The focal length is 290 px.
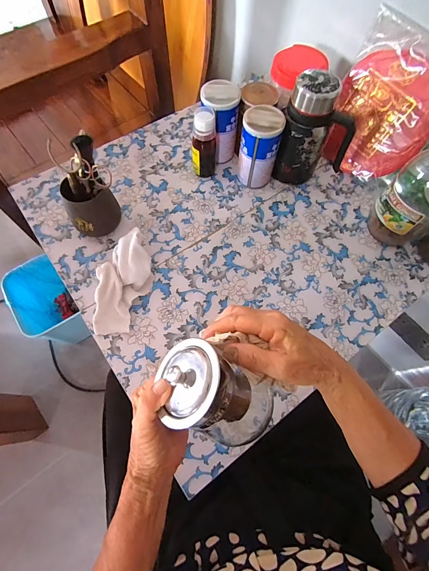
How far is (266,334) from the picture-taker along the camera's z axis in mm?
270

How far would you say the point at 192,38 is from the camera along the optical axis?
0.72 m

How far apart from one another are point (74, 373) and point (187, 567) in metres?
0.74

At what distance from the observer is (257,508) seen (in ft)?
1.16

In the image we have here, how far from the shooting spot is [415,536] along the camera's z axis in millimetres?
265

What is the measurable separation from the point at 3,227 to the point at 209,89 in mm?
989

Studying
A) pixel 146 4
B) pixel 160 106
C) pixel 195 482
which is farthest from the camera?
pixel 160 106

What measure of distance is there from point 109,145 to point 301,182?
0.39 meters

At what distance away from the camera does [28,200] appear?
1.717ft

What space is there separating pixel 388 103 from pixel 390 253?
24.1 cm

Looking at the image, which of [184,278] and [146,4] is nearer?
[184,278]

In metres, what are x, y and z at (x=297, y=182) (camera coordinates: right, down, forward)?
(0.156, -0.194, 0.547)

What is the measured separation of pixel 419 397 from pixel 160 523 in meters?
0.62

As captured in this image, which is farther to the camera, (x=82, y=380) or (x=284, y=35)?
(x=82, y=380)

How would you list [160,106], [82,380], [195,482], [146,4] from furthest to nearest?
[82,380] > [160,106] > [146,4] > [195,482]

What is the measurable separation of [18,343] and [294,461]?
94.8 cm

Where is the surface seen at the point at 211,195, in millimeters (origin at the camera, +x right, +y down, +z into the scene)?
(-6, -169, 543)

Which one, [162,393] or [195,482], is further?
[195,482]

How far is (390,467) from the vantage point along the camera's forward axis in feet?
0.92

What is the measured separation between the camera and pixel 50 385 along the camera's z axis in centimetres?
90.5

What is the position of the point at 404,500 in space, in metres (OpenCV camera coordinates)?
(0.179, 0.203, 0.274)

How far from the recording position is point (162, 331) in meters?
0.44

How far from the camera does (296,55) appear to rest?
1.645ft
